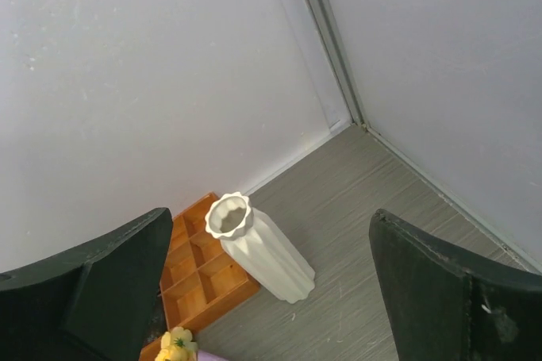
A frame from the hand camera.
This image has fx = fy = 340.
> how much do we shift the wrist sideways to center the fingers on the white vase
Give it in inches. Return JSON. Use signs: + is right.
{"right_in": -0.7}
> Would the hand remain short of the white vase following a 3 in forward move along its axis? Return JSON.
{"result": true}
